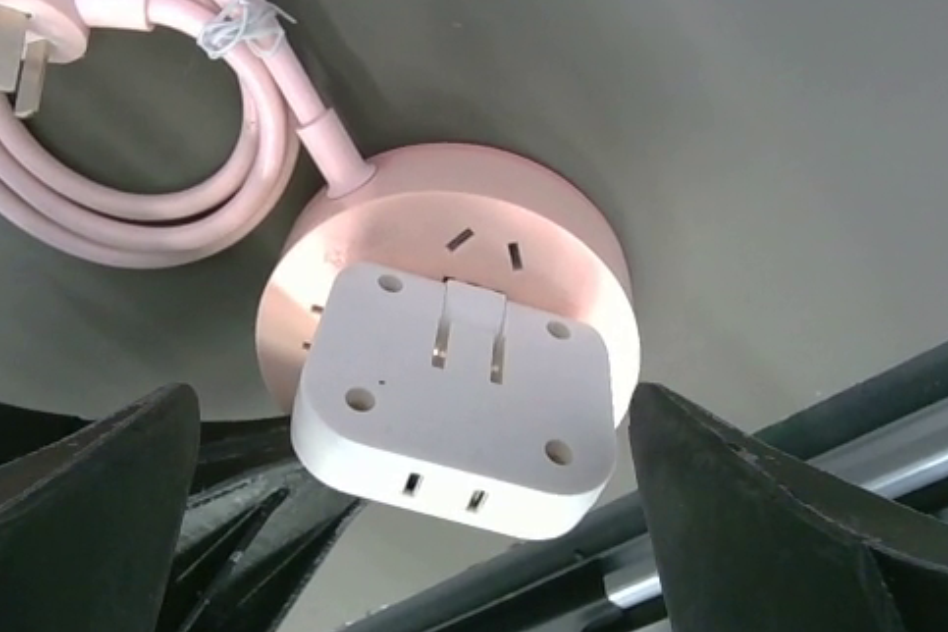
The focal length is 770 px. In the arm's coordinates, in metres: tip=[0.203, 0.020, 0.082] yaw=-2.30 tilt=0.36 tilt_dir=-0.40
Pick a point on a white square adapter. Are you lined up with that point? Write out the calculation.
White square adapter: at (462, 405)
Spot straight below the gripper: (421, 356)
Error right in the image ~ 0.010 m
Error up in the image ~ -0.002 m
Image right, in the arm's axes = (cos(yaw), sin(yaw)) = (cos(-2.30), sin(-2.30)) = (-0.666, -0.746)
Image up, in the arm's axes = (-sin(yaw), cos(yaw)) = (0.746, -0.666)
Move = error right * image right + error up * image up = 0.010 * (-0.666, -0.746) + (-0.002) * (0.746, -0.666) = (-0.008, -0.006) m
Target = tip + move = (0.203, 0.020) + (-0.008, -0.006) = (0.195, 0.014) m
Length of the move = sqrt((-0.008)**2 + (-0.006)**2) = 0.010 m
Lined up (within 0.02 m)? 0.010 < 0.02, so yes
